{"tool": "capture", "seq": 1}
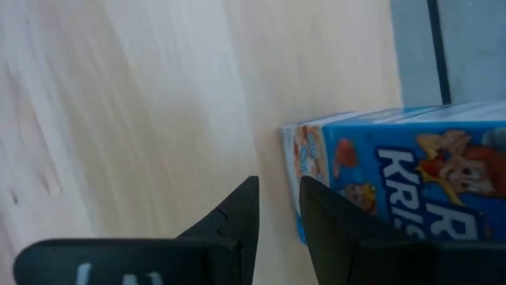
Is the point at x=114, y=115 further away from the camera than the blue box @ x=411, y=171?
yes
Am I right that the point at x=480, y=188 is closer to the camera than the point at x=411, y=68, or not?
yes
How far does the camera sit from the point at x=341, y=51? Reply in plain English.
That's 0.152 m.
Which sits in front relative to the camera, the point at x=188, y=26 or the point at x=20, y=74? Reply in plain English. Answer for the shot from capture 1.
The point at x=188, y=26, by the look of it.
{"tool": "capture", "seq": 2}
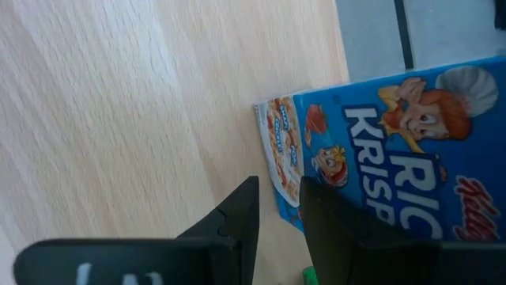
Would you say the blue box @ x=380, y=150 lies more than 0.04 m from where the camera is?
yes
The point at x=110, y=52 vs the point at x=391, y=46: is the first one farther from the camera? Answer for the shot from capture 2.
no
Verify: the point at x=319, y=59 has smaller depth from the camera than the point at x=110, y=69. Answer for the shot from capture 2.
no
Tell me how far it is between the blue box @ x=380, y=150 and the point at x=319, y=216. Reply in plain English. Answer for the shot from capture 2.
0.027 m
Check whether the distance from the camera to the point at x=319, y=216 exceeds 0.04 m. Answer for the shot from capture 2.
yes
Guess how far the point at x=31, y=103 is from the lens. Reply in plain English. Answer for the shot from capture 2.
0.107 m or so.
